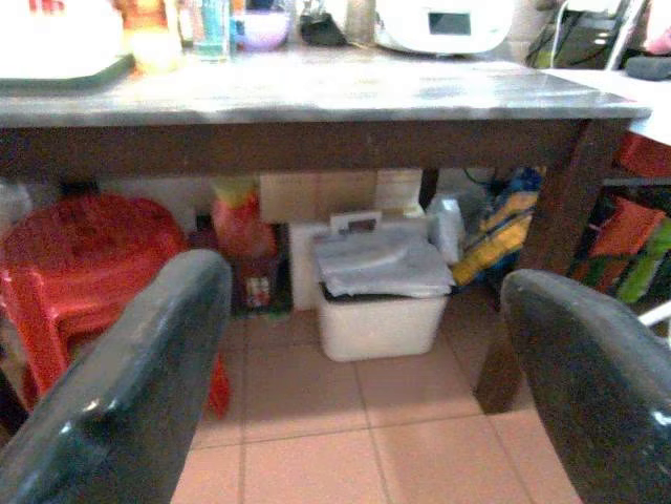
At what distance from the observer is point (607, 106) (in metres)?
0.568

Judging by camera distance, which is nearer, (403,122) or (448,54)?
(403,122)

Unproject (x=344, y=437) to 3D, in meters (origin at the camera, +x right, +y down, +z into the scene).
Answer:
(0.012, 0.413, 0.934)

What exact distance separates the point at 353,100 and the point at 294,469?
735mm

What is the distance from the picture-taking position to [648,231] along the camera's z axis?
3.516ft

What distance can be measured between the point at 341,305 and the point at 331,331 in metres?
0.094

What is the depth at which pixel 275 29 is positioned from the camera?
88.4 centimetres

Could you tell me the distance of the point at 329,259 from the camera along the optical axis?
101.8cm

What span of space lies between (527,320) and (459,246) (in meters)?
1.101

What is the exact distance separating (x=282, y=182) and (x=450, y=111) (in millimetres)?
600

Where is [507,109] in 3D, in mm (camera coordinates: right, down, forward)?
(216, -178, 540)

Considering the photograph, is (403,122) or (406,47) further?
(406,47)

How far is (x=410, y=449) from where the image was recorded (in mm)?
912

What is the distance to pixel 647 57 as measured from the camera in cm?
79.7

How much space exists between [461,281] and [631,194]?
0.492m

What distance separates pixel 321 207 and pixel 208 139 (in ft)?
2.000

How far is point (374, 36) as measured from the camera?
1.027 meters

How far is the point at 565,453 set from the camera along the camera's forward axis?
3.04 inches

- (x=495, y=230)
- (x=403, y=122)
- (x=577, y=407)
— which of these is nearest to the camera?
(x=577, y=407)

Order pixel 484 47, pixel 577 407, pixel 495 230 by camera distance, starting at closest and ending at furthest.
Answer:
pixel 577 407
pixel 484 47
pixel 495 230

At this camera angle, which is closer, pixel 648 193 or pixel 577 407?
pixel 577 407

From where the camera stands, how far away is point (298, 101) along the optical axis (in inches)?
20.35

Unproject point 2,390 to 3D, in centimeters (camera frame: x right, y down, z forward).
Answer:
(-62.0, 25.9, 77.9)
